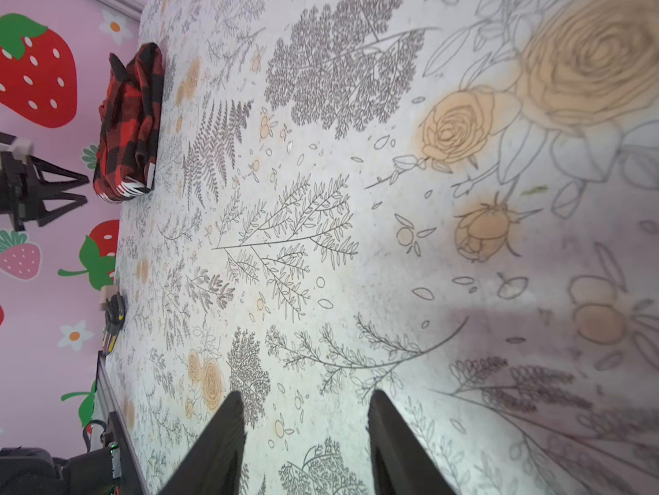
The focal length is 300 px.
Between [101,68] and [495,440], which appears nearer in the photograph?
[495,440]

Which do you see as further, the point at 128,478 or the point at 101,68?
the point at 101,68

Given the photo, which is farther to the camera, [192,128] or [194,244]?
[192,128]

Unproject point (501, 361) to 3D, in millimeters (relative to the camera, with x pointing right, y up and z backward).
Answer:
(56, -35, -103)

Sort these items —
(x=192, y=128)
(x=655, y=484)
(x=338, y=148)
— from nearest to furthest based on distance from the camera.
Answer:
(x=655, y=484)
(x=338, y=148)
(x=192, y=128)

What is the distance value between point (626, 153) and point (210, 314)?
0.266 meters

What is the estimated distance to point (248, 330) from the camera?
214mm

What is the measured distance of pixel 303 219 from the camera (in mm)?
179

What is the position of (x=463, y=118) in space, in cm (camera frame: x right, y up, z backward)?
(5.1, 4.6, -11.7)

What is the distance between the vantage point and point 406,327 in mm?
128

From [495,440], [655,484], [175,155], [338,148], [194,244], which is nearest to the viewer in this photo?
[655,484]

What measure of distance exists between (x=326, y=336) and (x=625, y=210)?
0.122 meters

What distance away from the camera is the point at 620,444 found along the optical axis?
0.084 m

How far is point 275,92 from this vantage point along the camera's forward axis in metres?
0.209

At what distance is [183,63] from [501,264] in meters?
0.427

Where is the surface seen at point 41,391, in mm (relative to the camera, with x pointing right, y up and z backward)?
(-612, -285, -586)

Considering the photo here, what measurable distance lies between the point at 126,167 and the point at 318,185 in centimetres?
37.1

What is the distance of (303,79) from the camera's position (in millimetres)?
187

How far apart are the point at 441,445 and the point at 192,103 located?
14.62 inches

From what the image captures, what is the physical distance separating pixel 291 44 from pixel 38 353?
0.769 metres

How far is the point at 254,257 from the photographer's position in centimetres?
21.5

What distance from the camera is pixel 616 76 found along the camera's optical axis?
0.290 feet

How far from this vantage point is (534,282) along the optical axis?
9.9 cm
